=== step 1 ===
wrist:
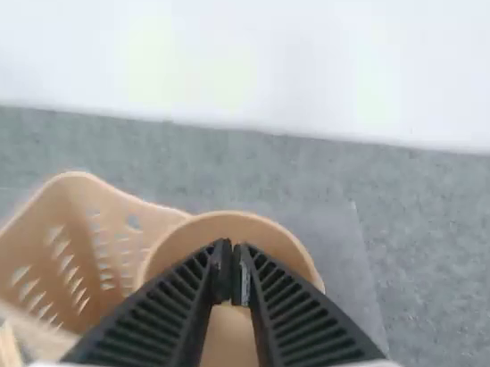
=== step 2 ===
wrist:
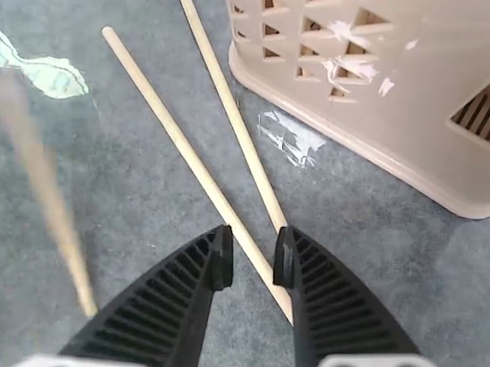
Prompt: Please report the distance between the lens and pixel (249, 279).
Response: 17.1 cm.

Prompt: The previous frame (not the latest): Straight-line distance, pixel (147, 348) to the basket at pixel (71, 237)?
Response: 16.8 cm.

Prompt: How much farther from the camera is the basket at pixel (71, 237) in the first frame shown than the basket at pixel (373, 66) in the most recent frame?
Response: 11.1 cm.

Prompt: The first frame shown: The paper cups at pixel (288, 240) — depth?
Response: 17.5 cm.

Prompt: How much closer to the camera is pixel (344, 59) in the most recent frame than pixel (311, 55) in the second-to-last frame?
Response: 30.0 cm.

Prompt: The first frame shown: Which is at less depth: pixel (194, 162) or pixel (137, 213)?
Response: Pixel (137, 213).

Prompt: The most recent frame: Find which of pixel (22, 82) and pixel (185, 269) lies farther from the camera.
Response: Pixel (22, 82).

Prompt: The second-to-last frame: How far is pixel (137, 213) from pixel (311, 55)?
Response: 29.2 cm.

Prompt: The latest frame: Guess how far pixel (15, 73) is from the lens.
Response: 19.8 cm.

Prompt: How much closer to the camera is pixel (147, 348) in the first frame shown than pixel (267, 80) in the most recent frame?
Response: 9.3 cm.

